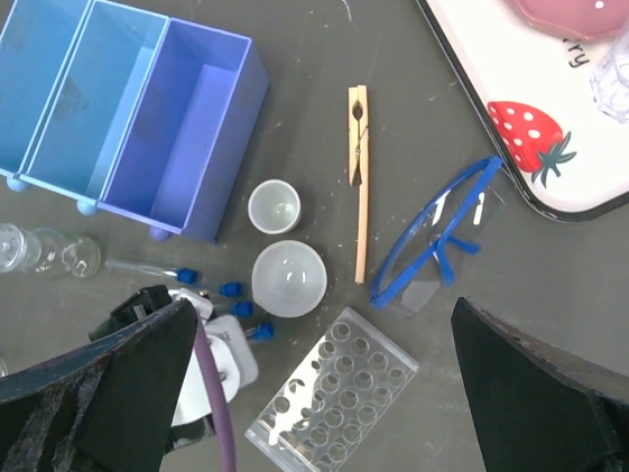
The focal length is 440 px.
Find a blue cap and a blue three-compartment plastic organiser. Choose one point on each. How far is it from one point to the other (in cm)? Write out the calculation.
Blue cap: pixel (188, 276), depth ≈ 40.1 cm
Blue three-compartment plastic organiser: pixel (118, 108), depth ≈ 43.4 cm
Gap across the image ≈ 18.5 cm
Depth gap = 43.4 - 40.1 = 3.3 cm
Distance = √(gap across the image² + depth gap²) = √(18.5² + 3.3²) = 18.8 cm
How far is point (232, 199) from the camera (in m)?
0.413
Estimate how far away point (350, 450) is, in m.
0.374
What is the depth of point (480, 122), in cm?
39.2
